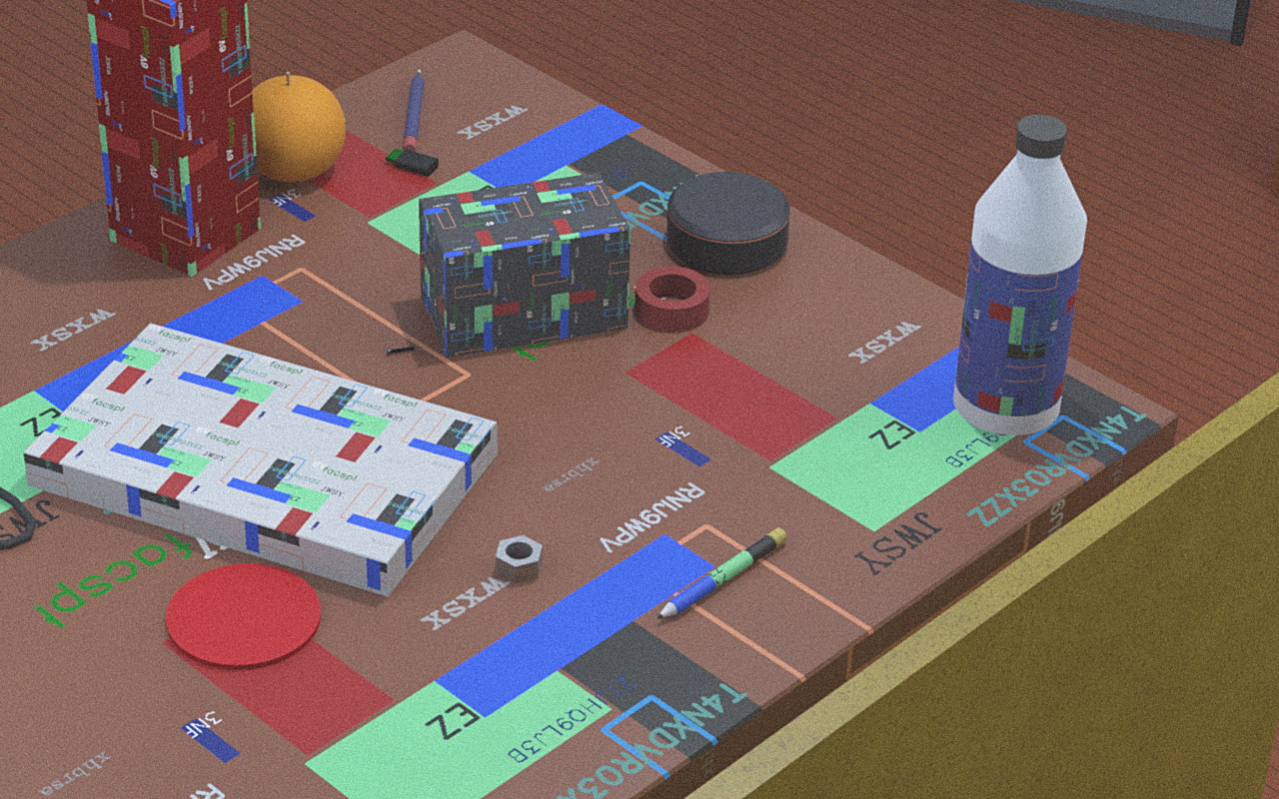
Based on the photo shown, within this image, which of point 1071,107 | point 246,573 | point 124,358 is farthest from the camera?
point 1071,107

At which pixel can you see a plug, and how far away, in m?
[413,162], 2.092 m

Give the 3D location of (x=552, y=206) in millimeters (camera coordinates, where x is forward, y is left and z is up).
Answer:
(1919, 58, 128)

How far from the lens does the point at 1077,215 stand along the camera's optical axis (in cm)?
179.1

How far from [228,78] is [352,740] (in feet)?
1.711

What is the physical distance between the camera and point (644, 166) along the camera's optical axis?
2.112 meters

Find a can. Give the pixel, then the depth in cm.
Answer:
(727, 223), 199.2 cm

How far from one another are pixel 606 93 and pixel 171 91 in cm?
168.7

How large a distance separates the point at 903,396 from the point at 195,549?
0.472 metres

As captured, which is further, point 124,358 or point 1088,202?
point 1088,202

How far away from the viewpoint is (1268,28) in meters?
3.727

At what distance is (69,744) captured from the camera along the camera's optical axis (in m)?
1.619

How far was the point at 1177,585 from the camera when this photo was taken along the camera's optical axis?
1.732 meters

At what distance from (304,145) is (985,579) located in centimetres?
58.7

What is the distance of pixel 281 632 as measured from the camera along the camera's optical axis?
5.551ft

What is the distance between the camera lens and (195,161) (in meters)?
1.939

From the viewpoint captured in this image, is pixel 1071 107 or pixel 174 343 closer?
pixel 174 343

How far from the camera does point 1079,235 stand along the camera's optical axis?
1792 millimetres

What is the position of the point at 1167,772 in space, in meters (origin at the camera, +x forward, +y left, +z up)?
(1.855, -0.337, -0.238)
